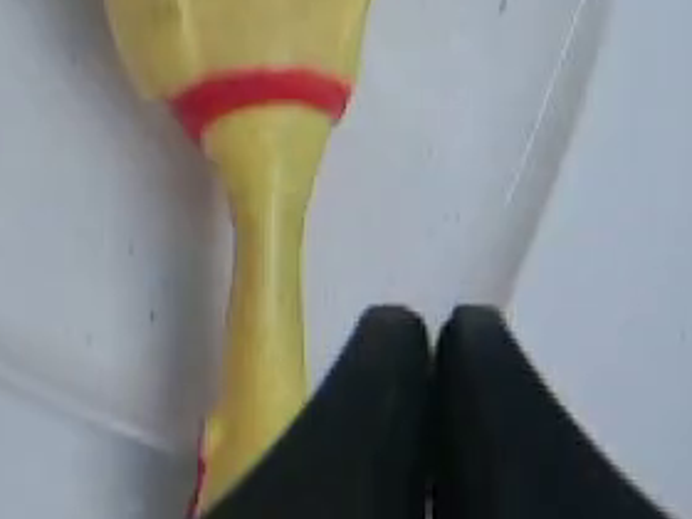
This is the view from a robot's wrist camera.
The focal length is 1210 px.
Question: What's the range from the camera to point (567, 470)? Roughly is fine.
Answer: Point (567, 470) lies at roughly 9 centimetres from the camera.

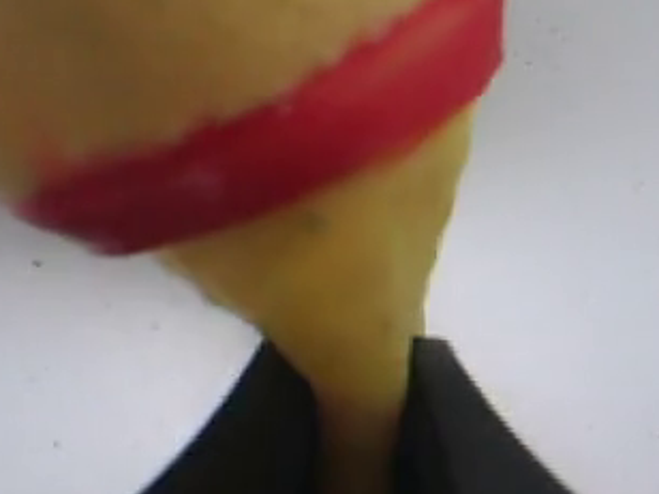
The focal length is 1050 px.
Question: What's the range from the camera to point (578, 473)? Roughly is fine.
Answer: Point (578, 473) lies at roughly 18 centimetres from the camera.

